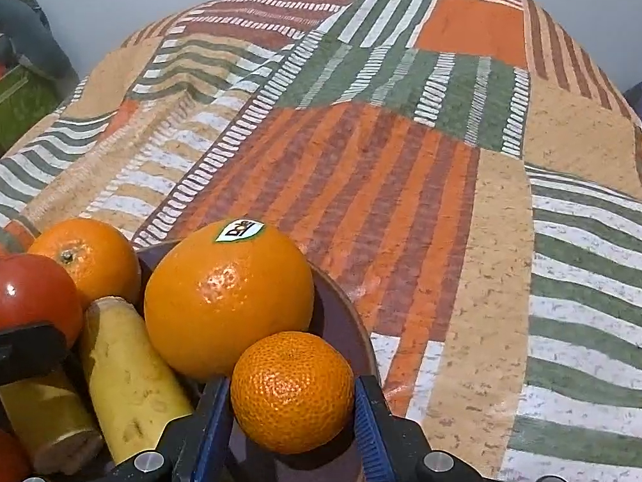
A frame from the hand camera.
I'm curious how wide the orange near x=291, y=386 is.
roughly 3.5 cm
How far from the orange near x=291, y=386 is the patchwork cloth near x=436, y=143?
They're about 21.5 cm apart.
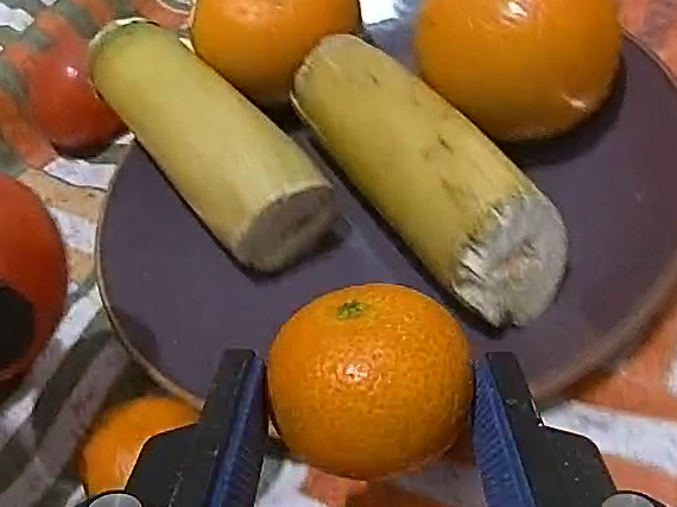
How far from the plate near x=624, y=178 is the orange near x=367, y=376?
They're about 13.4 cm apart.
